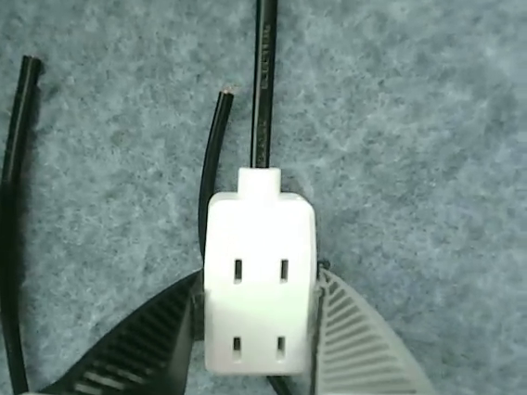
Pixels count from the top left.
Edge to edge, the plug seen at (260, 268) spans 3.0 cm.
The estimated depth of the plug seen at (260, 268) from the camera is 11.3 cm.
